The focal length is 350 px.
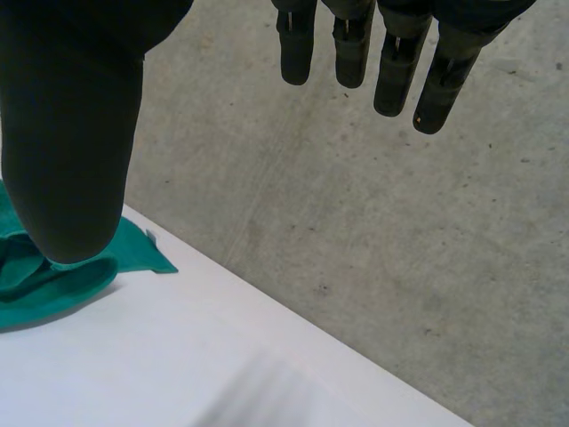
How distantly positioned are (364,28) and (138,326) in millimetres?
454

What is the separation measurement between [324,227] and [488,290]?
0.998 ft

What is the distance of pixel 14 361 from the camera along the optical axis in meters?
0.350

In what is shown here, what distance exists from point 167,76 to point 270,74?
0.806ft

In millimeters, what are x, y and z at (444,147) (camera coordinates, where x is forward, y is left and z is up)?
(608, -283, 110)

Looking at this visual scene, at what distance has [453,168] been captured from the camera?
23.80 inches

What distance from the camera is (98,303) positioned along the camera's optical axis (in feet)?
1.579

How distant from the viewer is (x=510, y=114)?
1.876 ft

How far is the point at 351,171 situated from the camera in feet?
2.171

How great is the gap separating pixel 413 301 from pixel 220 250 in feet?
1.317

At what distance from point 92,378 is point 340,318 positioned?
0.450 metres

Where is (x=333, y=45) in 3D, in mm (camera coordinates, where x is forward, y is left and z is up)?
(669, -101, 316)

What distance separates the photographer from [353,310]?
0.677m

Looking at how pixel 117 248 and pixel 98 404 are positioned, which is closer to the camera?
pixel 98 404

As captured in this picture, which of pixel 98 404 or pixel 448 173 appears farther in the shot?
pixel 448 173

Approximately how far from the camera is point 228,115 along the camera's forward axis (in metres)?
0.736

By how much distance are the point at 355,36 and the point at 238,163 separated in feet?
1.898

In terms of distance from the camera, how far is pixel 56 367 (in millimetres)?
362

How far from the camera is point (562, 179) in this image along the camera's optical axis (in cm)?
55.5

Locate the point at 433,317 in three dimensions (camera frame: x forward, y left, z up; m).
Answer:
(0.630, -0.275, -0.193)
